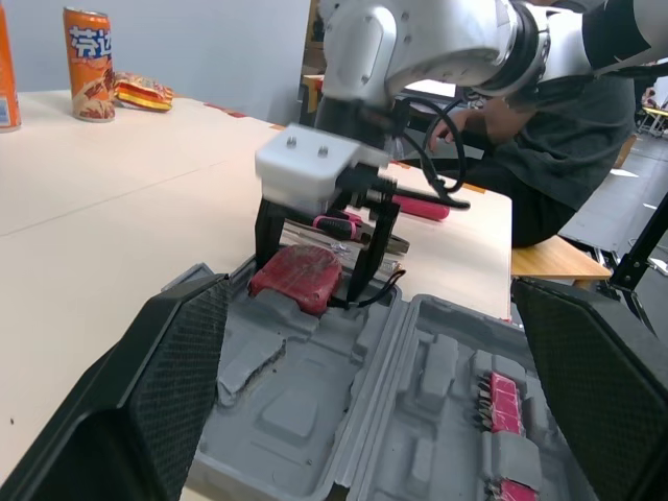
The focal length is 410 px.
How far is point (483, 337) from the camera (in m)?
0.301
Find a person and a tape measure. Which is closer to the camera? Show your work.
Person: pixel (543, 135), depth ≈ 93.0 cm
Tape measure: pixel (297, 276), depth ≈ 30.2 cm
Comparison: 30.2 < 93.0
Closer to the camera: tape measure
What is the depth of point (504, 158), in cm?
96.8
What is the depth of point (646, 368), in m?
0.060
